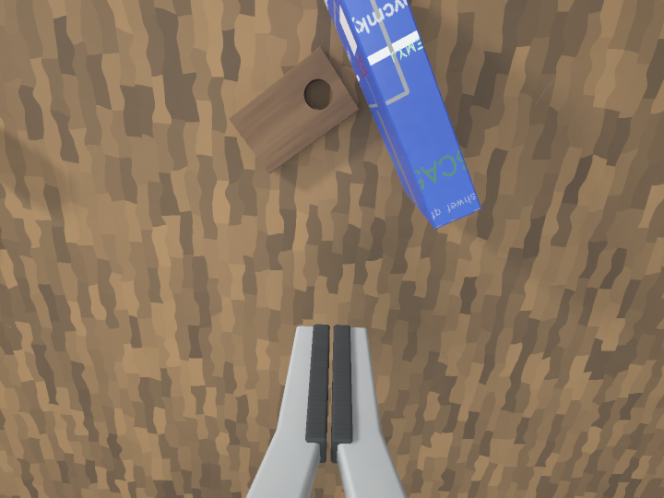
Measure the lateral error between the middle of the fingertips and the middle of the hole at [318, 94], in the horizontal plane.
Approximately 7 centimeters.
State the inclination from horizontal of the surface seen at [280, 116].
Approximately 0 degrees.
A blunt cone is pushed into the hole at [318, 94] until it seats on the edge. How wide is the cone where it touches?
Approximately 2 centimeters.
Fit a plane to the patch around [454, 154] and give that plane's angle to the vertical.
Approximately 90 degrees.
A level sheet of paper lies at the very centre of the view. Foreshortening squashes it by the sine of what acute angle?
Approximately 69 degrees.
